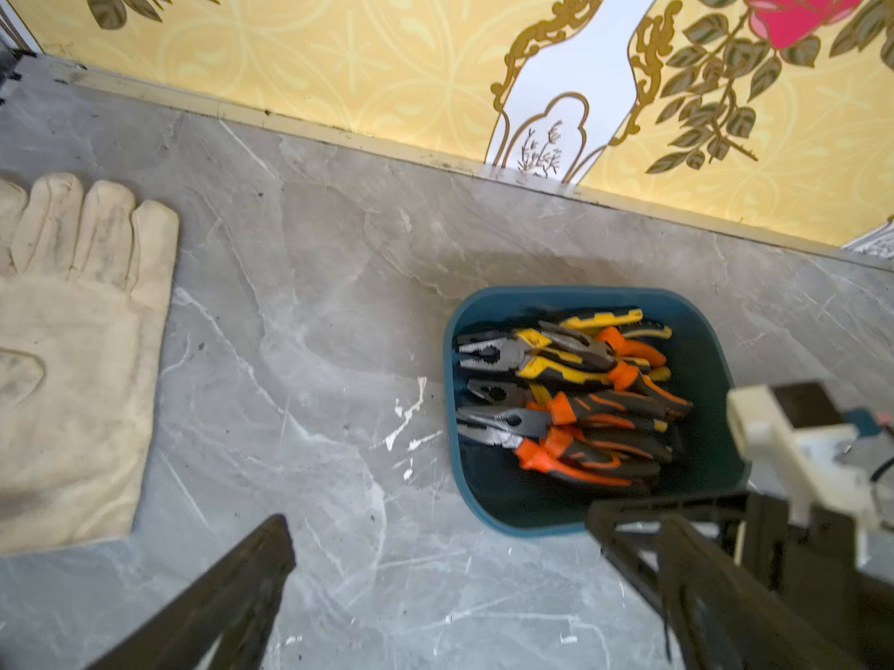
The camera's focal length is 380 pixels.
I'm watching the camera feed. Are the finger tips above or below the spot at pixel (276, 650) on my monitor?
Above.
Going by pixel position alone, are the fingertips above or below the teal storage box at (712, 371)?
Below.
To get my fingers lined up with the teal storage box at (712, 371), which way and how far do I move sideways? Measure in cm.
19.8 centimeters right.
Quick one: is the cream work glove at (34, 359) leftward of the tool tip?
Yes.
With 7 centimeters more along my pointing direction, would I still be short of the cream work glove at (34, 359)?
Yes.
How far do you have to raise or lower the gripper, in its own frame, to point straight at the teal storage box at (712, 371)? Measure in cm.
8.3 centimeters down.
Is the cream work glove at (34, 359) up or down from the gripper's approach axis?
Down.
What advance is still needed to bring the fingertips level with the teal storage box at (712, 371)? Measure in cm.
19.5 centimeters.
